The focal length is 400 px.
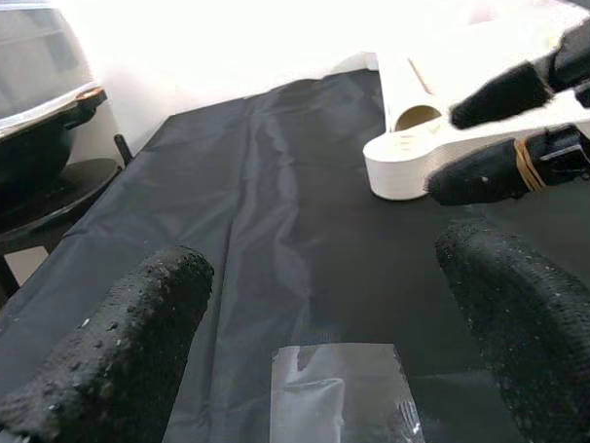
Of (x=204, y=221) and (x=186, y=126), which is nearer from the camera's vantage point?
(x=204, y=221)

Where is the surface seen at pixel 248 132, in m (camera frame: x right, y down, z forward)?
(-0.062, -0.120, 0.537)

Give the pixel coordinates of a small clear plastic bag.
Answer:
(339, 398)

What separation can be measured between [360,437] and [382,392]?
0.82 inches

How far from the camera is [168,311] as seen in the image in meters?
0.077

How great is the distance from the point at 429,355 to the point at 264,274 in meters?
0.116

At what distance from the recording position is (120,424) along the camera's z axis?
61 millimetres

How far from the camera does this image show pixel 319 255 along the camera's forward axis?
0.256 meters

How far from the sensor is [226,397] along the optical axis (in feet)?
0.590

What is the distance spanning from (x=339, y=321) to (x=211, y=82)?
644 millimetres

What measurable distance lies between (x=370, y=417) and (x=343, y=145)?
0.306 m

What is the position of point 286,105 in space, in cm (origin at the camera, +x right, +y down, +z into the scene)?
(-1.2, -17.7, 60.8)

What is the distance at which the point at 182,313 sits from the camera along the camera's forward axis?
0.273ft

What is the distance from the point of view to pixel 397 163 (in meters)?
0.271

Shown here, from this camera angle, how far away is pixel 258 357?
0.641ft

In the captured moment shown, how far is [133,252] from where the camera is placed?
1.046ft

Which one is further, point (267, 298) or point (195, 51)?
point (195, 51)

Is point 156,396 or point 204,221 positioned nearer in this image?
point 156,396
